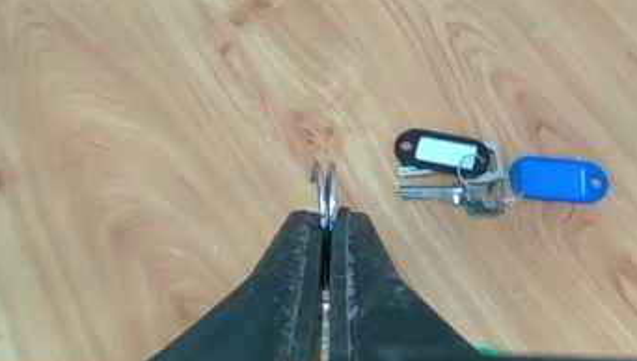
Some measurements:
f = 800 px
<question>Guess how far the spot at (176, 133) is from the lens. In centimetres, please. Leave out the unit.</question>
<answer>42.4</answer>
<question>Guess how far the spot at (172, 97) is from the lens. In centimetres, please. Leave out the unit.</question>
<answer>43.3</answer>
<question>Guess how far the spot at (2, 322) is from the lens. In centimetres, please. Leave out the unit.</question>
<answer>38.6</answer>
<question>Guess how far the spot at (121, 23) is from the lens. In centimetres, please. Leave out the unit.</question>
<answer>45.5</answer>
